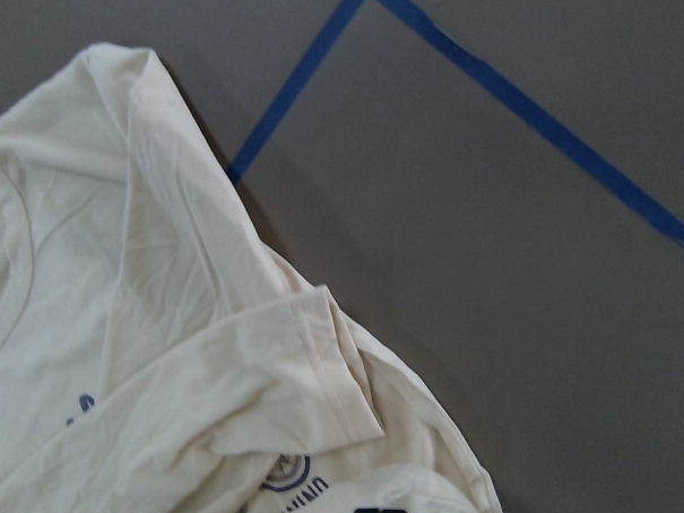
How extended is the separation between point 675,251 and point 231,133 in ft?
0.790

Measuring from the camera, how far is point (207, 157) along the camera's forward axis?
301 mm

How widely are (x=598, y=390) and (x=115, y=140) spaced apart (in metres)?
0.309

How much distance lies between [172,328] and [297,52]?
0.180 meters

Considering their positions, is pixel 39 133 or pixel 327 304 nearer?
pixel 327 304

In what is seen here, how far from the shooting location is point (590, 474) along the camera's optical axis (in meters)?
0.282

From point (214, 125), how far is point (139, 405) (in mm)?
183

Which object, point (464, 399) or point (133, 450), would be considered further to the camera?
point (133, 450)

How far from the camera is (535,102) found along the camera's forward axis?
26.1 centimetres

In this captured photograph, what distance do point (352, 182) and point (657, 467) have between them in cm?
22.0

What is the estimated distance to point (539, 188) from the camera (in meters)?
0.266

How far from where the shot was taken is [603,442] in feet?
0.914

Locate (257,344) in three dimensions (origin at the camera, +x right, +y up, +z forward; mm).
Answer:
(-51, -52, 311)

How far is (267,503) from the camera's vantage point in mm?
329

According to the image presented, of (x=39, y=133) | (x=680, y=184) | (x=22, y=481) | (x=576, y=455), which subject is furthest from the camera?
(x=22, y=481)

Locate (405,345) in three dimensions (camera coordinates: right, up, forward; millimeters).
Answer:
(36, -50, 296)

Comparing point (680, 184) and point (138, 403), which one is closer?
point (680, 184)

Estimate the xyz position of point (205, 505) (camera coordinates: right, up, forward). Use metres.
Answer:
(-0.089, -0.162, 0.338)

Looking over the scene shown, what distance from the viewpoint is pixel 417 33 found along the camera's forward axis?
269 millimetres

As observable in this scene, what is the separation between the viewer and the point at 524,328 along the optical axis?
279 mm

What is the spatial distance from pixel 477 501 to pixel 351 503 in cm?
13.5

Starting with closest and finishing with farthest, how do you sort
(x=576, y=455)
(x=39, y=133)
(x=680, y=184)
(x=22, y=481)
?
(x=680, y=184) → (x=576, y=455) → (x=39, y=133) → (x=22, y=481)

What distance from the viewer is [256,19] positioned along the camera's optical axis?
0.944 ft
